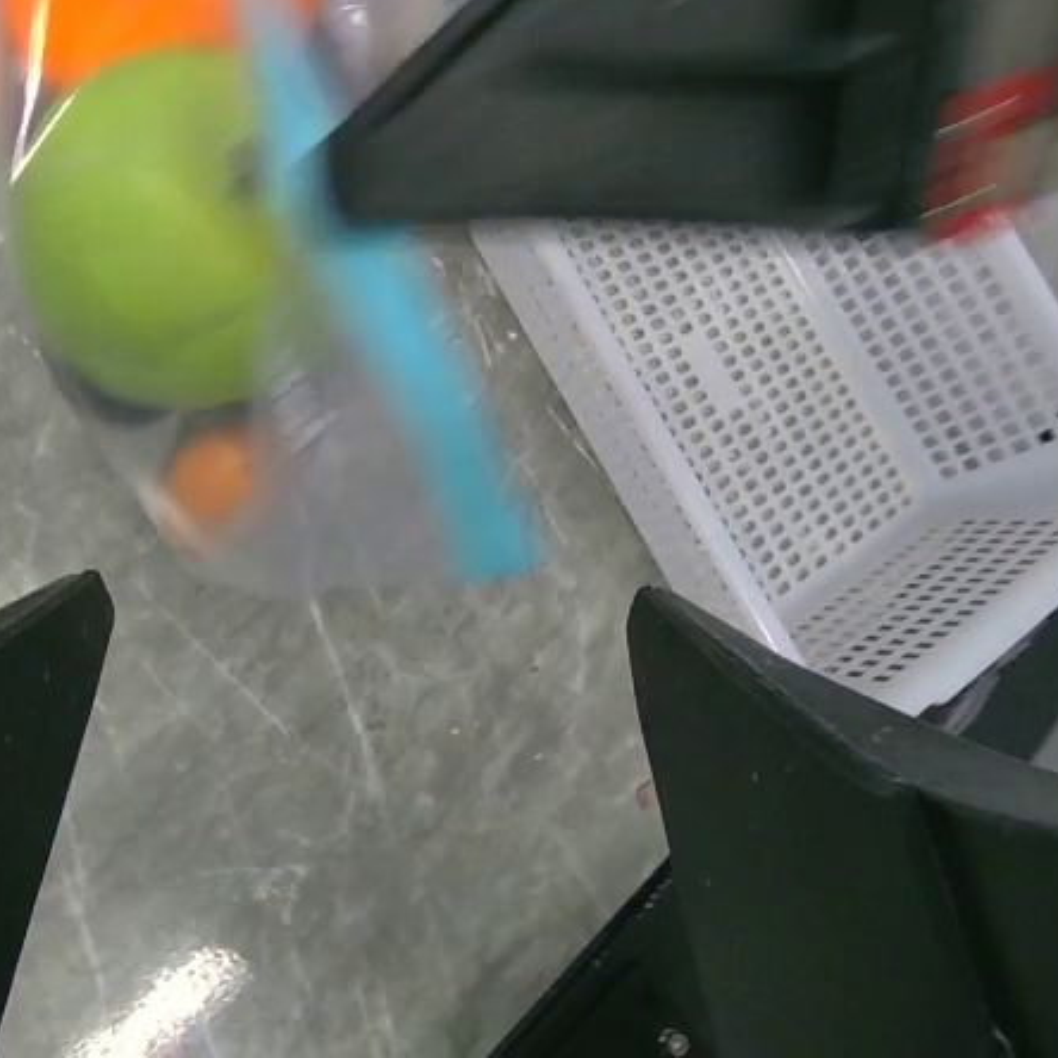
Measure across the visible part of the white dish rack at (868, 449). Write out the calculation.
True size ≈ 25.5 cm
Opposite edges: (629, 511), (1042, 278)
Size in pixels = √((1042 − 629)² + (511 − 278)²) = 474 px
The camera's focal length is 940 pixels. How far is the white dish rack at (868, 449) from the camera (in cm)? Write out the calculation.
Depth = focal length × true size / size in pixels = 940 × 25.5 / 474 = 50.6 cm
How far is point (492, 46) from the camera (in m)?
0.13
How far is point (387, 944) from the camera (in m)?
0.41
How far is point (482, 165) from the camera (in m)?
0.14
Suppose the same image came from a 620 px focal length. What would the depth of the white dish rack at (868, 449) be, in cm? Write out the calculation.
Depth = focal length × true size / size in pixels = 620 × 25.5 / 474 = 33.4 cm
